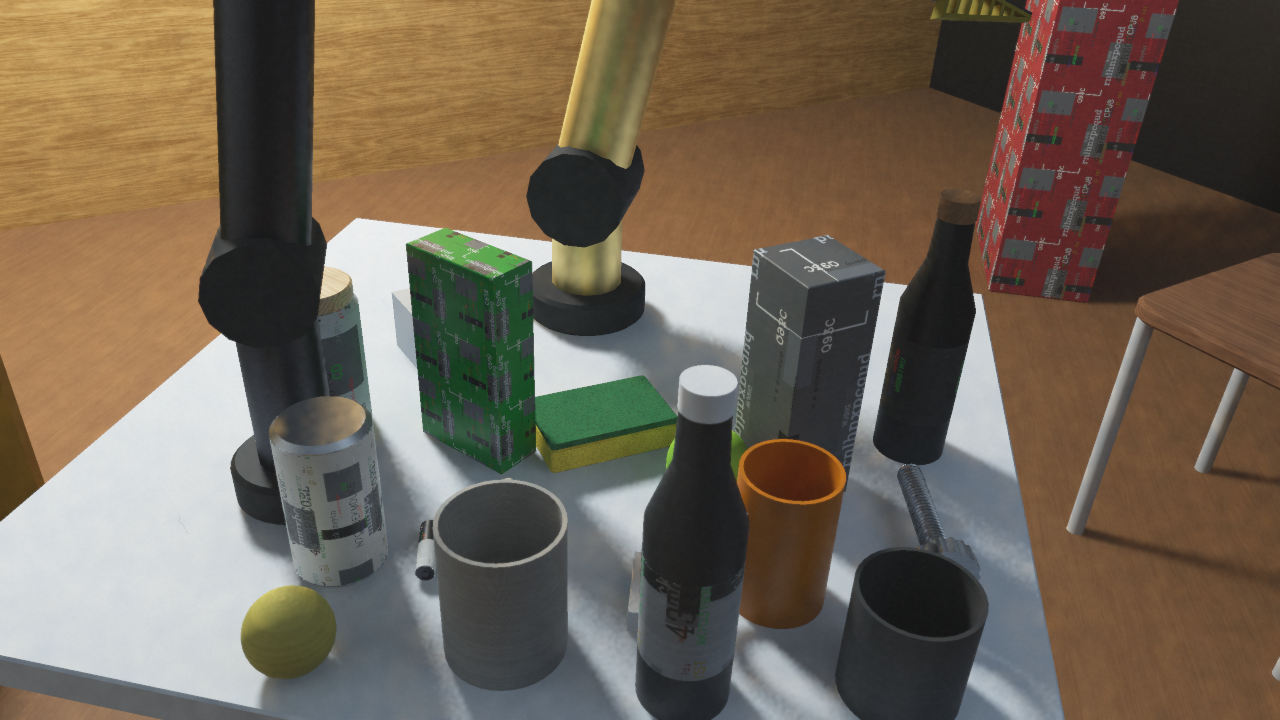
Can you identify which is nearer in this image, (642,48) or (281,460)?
(281,460)

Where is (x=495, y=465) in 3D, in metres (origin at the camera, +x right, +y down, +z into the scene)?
(-0.118, 0.086, 0.811)

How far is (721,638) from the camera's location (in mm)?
576

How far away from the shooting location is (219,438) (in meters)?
0.841

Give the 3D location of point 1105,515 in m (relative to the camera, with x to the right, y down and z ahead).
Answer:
(0.854, 0.285, 1.823)

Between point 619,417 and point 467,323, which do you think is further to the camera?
point 619,417

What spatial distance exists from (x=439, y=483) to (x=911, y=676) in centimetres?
39.7

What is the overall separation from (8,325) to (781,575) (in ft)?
7.328

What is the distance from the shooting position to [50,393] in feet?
6.681

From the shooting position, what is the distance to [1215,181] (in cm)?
329.8

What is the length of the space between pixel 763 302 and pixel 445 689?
0.346m

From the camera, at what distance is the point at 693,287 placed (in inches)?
43.91

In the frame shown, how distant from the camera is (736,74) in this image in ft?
12.170

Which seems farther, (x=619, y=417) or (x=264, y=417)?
(x=619, y=417)

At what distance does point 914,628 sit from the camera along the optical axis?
0.659 meters

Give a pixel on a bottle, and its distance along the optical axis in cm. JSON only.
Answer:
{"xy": [693, 559], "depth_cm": 53.7}

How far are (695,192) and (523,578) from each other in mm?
2633

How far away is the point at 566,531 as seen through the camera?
1.981ft
